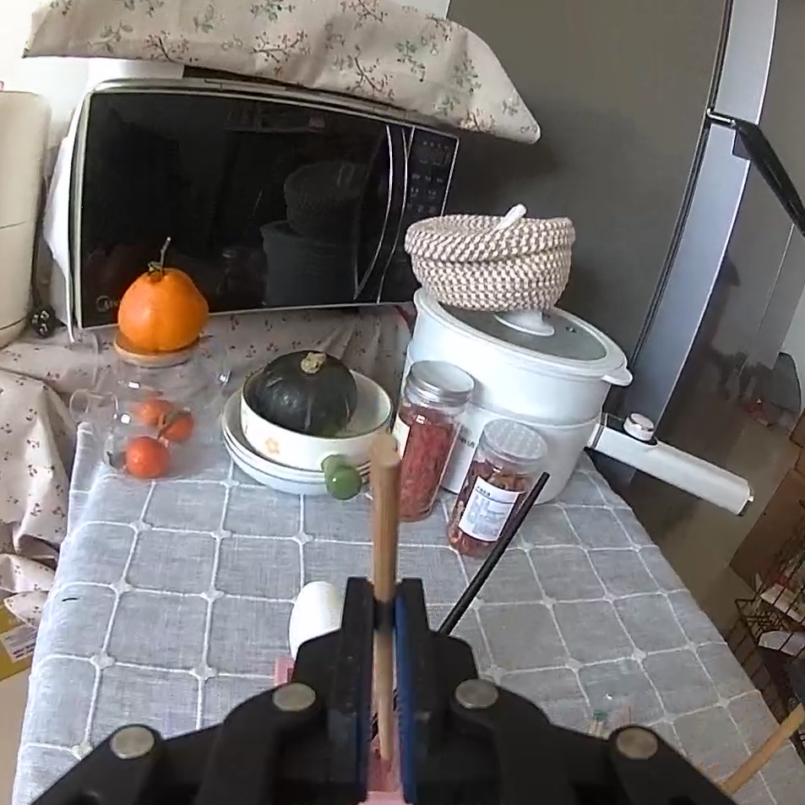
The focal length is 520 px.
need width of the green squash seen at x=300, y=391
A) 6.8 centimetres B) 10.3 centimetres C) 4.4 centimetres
B
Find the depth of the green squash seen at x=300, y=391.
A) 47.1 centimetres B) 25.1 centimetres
A
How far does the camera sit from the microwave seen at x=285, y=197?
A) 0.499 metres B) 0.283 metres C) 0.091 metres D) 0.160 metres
A
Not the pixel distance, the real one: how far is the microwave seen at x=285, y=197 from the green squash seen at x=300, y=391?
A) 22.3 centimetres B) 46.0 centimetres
A
